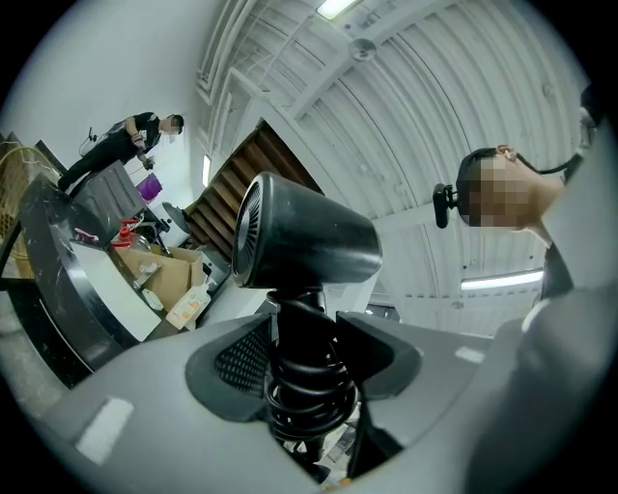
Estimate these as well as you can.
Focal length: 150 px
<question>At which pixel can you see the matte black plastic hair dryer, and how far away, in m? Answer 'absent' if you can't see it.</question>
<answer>column 301, row 236, 0.1 m</answer>
